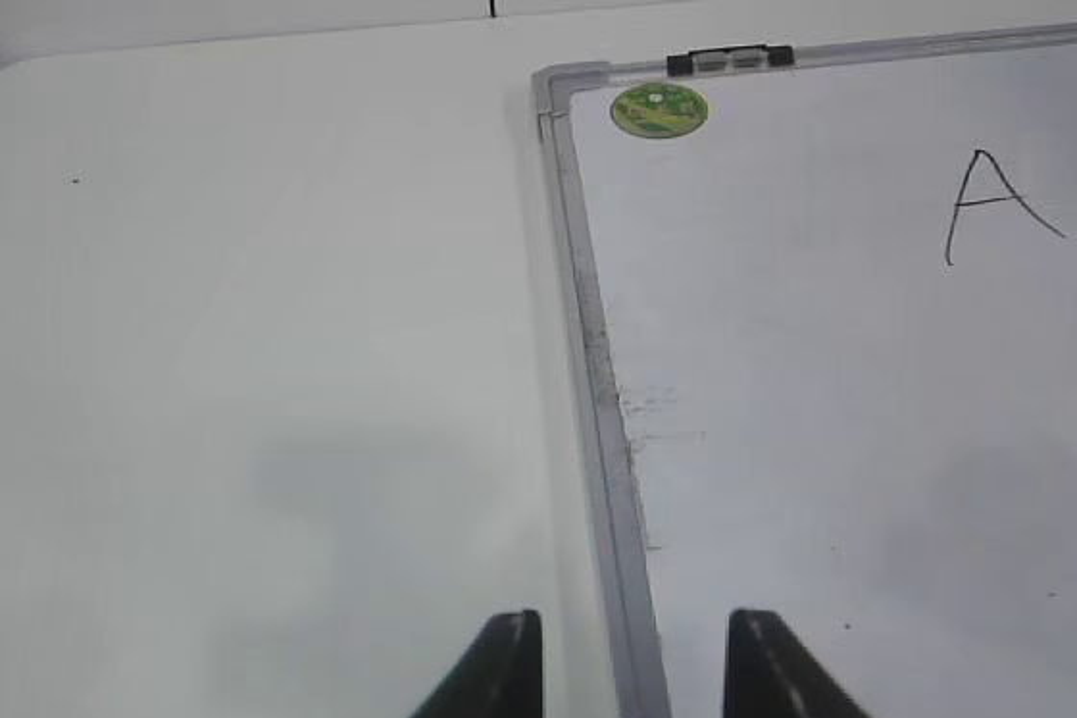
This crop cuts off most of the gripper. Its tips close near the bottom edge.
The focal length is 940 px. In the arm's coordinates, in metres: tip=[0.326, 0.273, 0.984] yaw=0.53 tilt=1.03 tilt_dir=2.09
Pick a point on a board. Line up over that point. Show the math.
Board: at (904, 318)
Going straight down, the gripper lands: below the picture
Gap right in the picture ≈ 0.133 m
Gap up in the picture ≈ 0.267 m
Picture right, in the arm's axes = (cos(yaw), sin(yaw)) = (cos(0.53), sin(0.53)) = (0.863, 0.506)
Picture up, in the arm's axes = (-sin(yaw), cos(yaw)) = (-0.506, 0.863)
Move = gap right * picture right + gap up * picture up = 0.133 * (0.863, 0.506) + 0.267 * (-0.506, 0.863) = (-0.020, 0.298) m
Goal = tip + move = (0.326, 0.273) + (-0.020, 0.298) = (0.306, 0.571) m
Length of the move = sqrt((-0.020)^2 + 0.298^2) = 0.299 m
Lined up already (within 0.02 m)? 0.299 >= 0.02, so no
